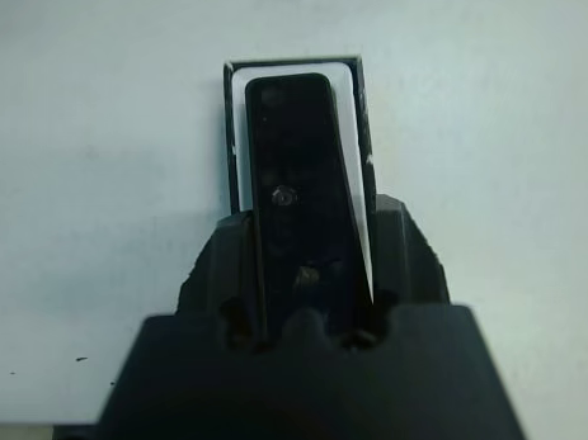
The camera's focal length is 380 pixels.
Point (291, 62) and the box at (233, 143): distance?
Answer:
0.035 m.
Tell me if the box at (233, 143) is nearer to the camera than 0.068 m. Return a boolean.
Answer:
False
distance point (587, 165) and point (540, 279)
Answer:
0.054 m.
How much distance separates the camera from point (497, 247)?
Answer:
0.147 m.
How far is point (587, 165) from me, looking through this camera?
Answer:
0.152 m.
